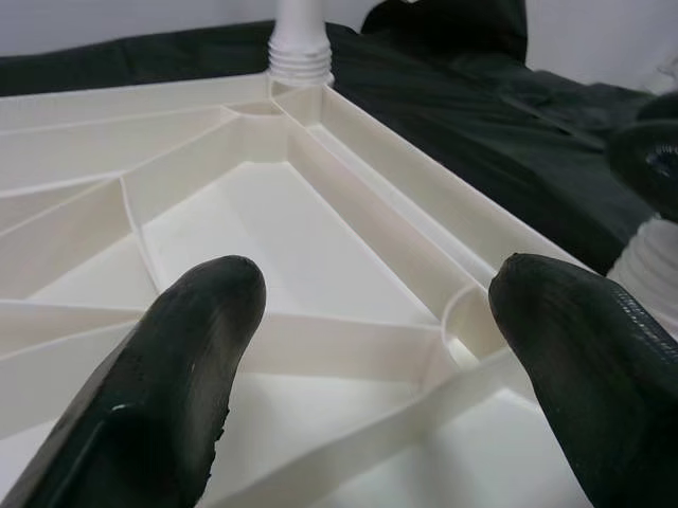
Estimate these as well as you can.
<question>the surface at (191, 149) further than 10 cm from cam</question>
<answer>Yes</answer>
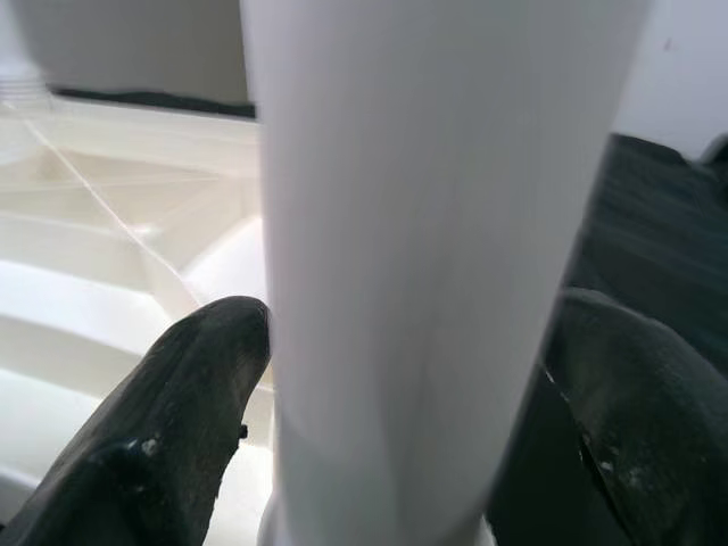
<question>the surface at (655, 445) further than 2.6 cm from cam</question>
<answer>Yes</answer>
